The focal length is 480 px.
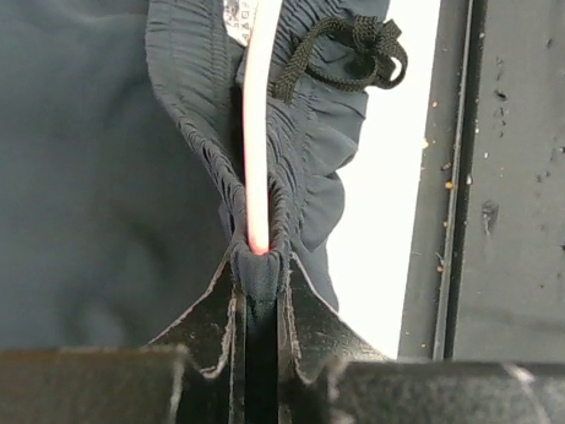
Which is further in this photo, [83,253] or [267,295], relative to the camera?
[83,253]

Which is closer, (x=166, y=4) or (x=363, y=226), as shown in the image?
(x=166, y=4)

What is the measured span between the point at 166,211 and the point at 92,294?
0.170 feet

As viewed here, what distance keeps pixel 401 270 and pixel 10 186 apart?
205mm

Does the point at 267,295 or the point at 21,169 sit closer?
the point at 267,295

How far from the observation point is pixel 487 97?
0.288 metres

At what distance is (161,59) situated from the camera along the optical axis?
20.6 cm

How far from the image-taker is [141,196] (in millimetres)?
235

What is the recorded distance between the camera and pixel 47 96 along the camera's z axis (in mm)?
230

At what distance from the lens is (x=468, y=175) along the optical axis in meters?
0.279

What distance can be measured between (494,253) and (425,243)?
0.039 meters

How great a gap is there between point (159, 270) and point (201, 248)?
0.023 metres

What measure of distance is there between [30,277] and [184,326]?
0.162m

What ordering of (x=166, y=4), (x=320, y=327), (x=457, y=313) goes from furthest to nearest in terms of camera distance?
(x=457, y=313), (x=166, y=4), (x=320, y=327)

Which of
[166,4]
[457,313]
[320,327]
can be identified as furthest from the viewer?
[457,313]

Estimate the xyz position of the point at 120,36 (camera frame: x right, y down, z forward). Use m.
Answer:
(-0.081, -0.088, 0.235)

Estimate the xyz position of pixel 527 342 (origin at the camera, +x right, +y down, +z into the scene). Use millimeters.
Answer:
(136, 72, 269)

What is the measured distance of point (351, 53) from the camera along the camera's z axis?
0.813 ft

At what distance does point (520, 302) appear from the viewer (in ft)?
0.891

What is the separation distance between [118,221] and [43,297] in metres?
0.048

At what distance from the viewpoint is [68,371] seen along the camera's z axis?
3.3 cm

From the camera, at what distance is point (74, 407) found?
1.23 inches

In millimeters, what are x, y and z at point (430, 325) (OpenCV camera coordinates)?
(83, 63, 270)
